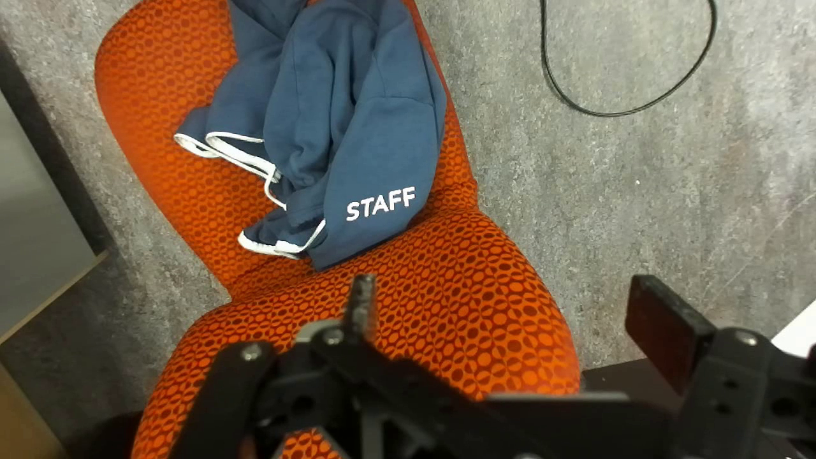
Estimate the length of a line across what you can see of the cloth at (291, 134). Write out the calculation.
Physical span ~ 38.9 cm
Opposite edges: (176, 134), (442, 134)
Span in pixels = 442 - 176 = 266 px
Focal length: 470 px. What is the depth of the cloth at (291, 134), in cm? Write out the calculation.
Depth = focal length * physical span / span in pixels = 470 * 38.9 / 266 = 68.7 cm
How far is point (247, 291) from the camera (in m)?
0.79
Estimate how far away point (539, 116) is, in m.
1.21
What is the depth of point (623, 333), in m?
1.56
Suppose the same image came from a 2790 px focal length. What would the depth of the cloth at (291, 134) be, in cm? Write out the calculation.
Depth = focal length * physical span / span in pixels = 2790 * 38.9 / 266 = 408.0 cm
